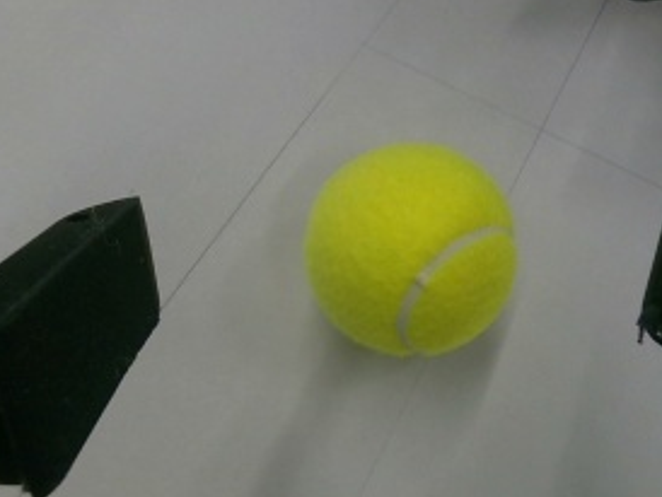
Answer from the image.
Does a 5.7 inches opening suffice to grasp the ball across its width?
yep
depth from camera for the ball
~5.4 inches
